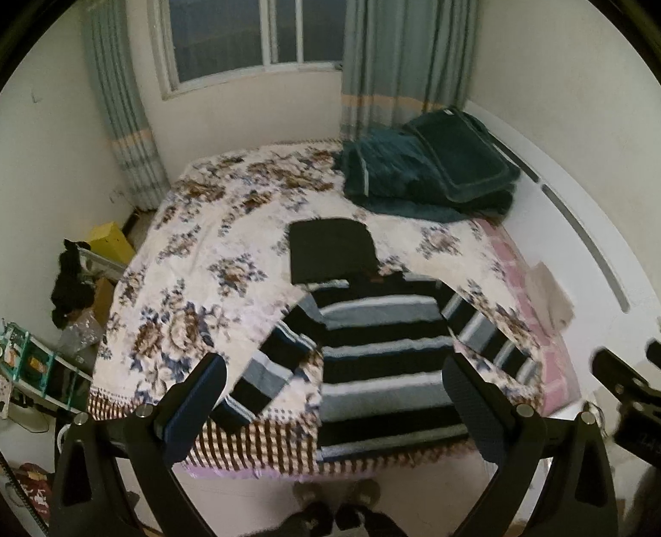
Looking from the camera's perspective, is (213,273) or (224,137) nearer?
(213,273)

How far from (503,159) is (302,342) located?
1159 millimetres

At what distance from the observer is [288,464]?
544 mm

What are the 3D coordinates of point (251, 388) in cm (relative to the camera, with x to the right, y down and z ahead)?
(-22.5, 34.0, 67.3)

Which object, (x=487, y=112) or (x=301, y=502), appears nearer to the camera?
(x=301, y=502)

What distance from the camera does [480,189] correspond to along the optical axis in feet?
3.22

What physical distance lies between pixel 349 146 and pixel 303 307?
853 millimetres

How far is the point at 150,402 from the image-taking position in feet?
2.05

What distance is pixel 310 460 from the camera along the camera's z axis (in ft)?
1.81

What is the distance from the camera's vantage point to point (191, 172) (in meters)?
1.50

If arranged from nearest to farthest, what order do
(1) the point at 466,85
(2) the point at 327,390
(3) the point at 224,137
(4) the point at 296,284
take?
1. (2) the point at 327,390
2. (4) the point at 296,284
3. (1) the point at 466,85
4. (3) the point at 224,137

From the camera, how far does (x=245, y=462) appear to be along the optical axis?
21.38 inches

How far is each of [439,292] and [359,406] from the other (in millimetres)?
480

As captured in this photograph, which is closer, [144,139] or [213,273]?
[213,273]

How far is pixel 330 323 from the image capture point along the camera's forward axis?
81.1 cm

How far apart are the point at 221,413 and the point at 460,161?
1.34m

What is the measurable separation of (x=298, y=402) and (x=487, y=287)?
0.81 meters

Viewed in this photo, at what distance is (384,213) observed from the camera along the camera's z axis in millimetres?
1141

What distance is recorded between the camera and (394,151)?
3.776 ft

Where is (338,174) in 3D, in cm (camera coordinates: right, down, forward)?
(4.4, -50.3, 135.3)

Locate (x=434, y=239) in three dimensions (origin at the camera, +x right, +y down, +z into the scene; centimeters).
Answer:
(44.5, -12.6, 106.3)

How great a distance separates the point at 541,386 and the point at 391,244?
2.641 ft

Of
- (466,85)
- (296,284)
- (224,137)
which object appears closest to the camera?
(296,284)
